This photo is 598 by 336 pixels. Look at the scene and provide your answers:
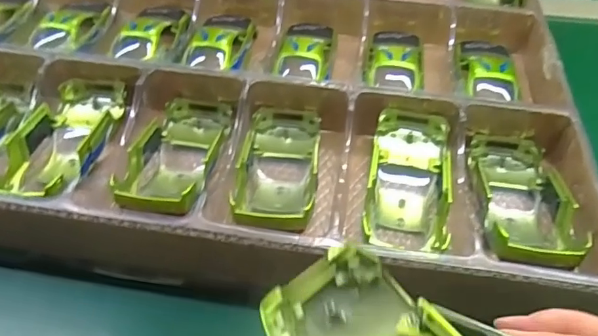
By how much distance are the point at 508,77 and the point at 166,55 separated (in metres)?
0.29

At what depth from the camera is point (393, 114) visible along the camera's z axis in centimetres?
38.8

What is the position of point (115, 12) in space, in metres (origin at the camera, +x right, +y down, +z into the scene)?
(-0.178, -0.150, 0.486)

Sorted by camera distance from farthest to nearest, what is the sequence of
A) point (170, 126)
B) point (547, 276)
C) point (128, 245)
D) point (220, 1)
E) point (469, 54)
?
1. point (220, 1)
2. point (469, 54)
3. point (170, 126)
4. point (128, 245)
5. point (547, 276)

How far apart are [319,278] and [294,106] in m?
0.21

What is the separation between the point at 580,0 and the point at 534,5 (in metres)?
0.14

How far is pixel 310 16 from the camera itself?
505mm

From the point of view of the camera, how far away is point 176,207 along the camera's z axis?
304mm

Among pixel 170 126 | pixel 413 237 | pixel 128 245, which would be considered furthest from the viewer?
pixel 170 126

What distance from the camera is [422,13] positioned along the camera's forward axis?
1.597 feet

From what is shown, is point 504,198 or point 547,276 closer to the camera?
point 547,276

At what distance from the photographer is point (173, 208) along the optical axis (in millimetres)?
304

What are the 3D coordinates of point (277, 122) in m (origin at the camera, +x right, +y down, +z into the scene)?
(-0.017, -0.037, 0.406)

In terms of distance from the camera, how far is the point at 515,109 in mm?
373

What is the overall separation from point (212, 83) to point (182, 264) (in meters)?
0.16

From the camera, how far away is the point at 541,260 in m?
0.28

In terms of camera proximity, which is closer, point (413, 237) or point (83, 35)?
point (413, 237)

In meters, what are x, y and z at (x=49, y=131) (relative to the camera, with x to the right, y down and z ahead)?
(-0.191, -0.028, 0.384)

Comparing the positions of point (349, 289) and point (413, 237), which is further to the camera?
point (413, 237)

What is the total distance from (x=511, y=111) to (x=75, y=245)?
313 mm

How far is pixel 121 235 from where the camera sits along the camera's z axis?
0.30 m

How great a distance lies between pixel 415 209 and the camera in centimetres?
35.3

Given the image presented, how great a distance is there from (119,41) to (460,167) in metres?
0.31
